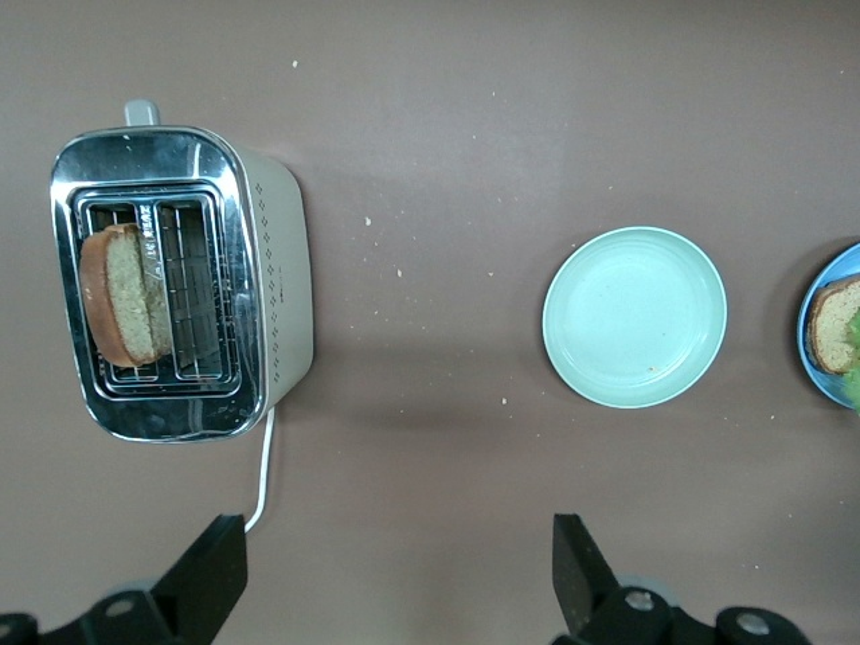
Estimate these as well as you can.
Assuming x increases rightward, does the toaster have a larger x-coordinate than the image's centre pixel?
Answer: no
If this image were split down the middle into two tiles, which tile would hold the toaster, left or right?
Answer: left
